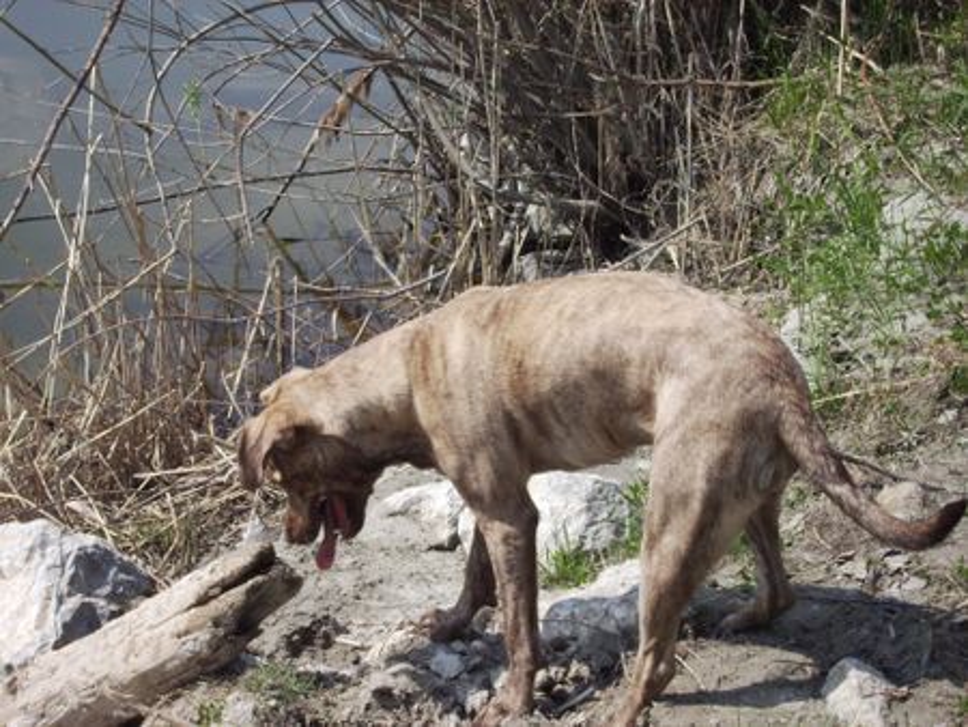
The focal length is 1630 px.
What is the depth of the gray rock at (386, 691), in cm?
559.0
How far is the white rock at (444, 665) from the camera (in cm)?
583.2
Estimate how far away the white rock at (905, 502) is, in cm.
595.3
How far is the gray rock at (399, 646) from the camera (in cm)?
597.9
